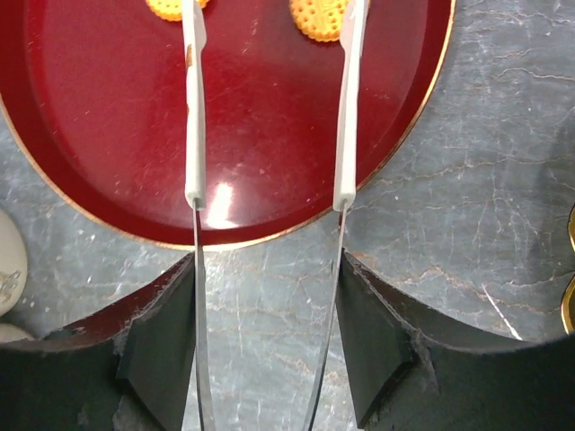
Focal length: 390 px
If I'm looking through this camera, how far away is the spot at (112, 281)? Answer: 28.3 cm
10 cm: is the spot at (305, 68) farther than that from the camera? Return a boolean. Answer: True
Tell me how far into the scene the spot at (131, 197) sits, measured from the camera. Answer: 27.3 cm
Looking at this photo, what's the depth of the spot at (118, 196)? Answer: 27.4 cm
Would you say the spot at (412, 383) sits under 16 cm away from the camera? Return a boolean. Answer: True
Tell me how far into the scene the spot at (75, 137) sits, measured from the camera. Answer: 27.6 cm
